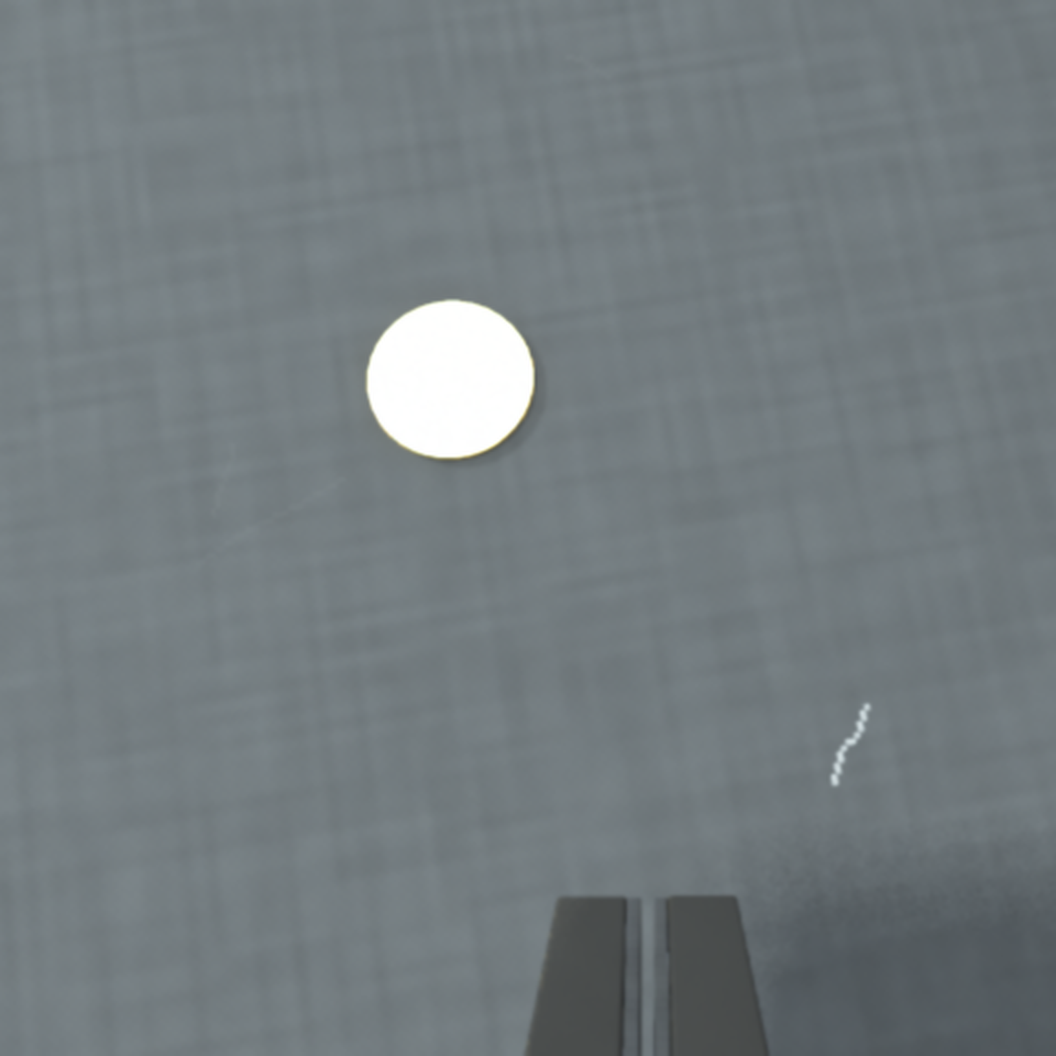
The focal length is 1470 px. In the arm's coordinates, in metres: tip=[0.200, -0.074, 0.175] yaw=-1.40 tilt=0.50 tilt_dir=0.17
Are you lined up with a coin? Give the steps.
Coin: pixel (449, 381)
Going straight down, the gripper lands at: (646, 967)
Offset right in the picture ≈ -0.030 m
Offset up in the picture ≈ 0.085 m
Picture right, in the arm's axes = (cos(yaw), sin(yaw)) = (cos(-1.40), sin(-1.40)) = (0.170, -0.985)
Picture up, in the arm's axes = (-sin(yaw), cos(yaw)) = (0.985, 0.170)
Move = offset right × picture right + offset up × picture up = -0.030 × (0.170, -0.985) + 0.085 × (0.985, 0.170) = (0.079, 0.044) m
New position = tip + move = (0.200, -0.074) + (0.079, 0.044) = (0.279, -0.030) m
Distance to move = √(0.079² + 0.044²) = 0.090 m
Lined up (within 0.02 m)? 0.090 ≥ 0.02, so no
